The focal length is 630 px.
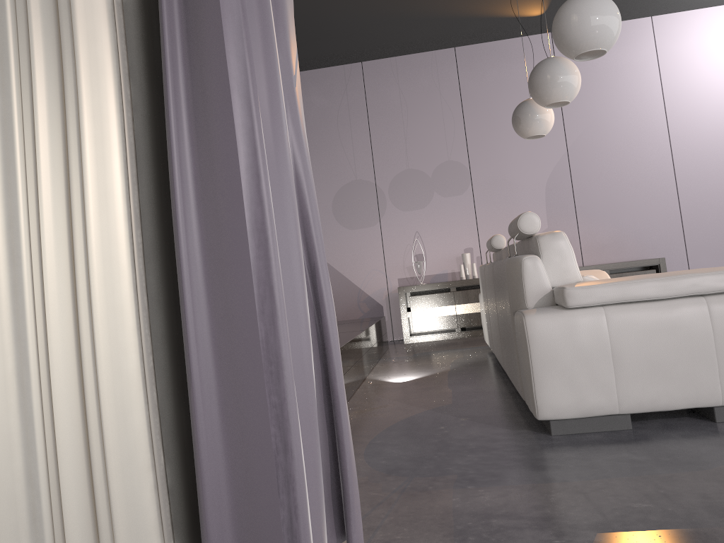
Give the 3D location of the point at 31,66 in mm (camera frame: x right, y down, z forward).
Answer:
(-396, -209, 750)

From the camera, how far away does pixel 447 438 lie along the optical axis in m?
2.40

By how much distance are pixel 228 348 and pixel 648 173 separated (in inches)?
248

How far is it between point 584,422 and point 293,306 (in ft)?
5.38

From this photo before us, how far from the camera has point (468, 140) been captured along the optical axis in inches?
258

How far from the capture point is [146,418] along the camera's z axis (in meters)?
0.85

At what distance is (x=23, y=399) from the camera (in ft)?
2.07

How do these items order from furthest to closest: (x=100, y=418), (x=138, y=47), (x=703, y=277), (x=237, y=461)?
(x=703, y=277), (x=138, y=47), (x=237, y=461), (x=100, y=418)

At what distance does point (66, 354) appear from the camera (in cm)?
74

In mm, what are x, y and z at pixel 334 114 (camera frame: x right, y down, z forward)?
(-301, -1364, 6759)

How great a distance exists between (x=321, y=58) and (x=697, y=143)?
12.8 feet

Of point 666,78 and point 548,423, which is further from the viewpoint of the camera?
point 666,78

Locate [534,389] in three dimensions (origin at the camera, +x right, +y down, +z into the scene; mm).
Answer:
(626, 538, 2268)

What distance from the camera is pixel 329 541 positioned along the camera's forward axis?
1.39 metres

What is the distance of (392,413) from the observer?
2.98 meters

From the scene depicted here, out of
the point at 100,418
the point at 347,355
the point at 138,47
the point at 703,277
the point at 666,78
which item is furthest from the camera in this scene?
the point at 666,78

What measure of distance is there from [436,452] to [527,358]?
476 mm

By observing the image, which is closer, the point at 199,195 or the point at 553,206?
the point at 199,195

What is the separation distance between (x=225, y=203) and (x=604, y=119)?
6247 mm

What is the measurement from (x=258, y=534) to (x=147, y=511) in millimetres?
151

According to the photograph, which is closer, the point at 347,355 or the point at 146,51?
the point at 146,51

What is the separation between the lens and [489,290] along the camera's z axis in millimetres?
3751

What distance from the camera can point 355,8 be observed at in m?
5.42
